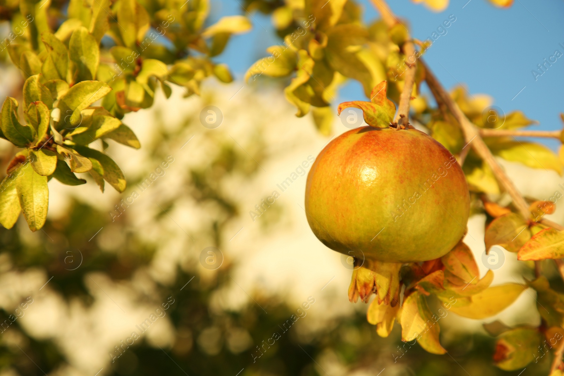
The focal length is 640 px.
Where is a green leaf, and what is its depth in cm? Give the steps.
Position in the image: (490, 301)
Endpoints: (457, 314), (524, 287)
Size in pixels = sqrt((524 - 457)^2 + (314 - 287)^2) = 72 px
Real size: about 4.0 cm
Distance from the camera = focal length * real size / size in pixels = 640 * 4.0 / 72 = 35.6 cm
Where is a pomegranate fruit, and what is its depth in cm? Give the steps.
Position in the image: (387, 195)
Endpoints: (306, 184), (469, 208)
Size in pixels = sqrt((469 - 306)^2 + (208 - 184)^2) = 165 px
Real size: about 7.6 cm
Distance from the camera = focal length * real size / size in pixels = 640 * 7.6 / 165 = 29.5 cm
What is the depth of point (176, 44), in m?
0.401
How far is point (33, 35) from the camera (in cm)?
37.7
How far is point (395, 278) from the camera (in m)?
0.326
